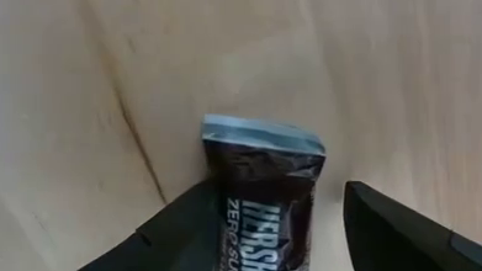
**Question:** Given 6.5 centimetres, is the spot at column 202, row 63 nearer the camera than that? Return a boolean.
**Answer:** False

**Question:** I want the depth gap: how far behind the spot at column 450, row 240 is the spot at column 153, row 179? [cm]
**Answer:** 3 centimetres

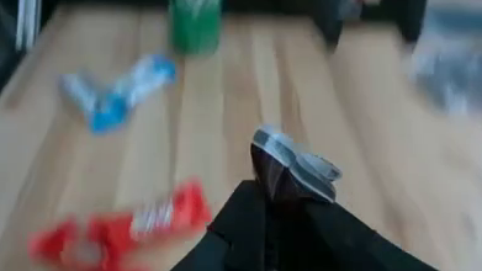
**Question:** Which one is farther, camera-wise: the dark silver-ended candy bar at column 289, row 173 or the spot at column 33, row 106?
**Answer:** The spot at column 33, row 106

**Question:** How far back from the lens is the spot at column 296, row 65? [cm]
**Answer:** 51 centimetres

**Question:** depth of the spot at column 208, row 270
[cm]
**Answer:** 6 centimetres

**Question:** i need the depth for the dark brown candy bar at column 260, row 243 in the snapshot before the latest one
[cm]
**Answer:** 10 centimetres

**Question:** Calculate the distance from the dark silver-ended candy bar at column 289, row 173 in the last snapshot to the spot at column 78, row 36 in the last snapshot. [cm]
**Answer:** 50 centimetres

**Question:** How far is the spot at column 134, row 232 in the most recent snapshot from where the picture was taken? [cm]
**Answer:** 29 centimetres

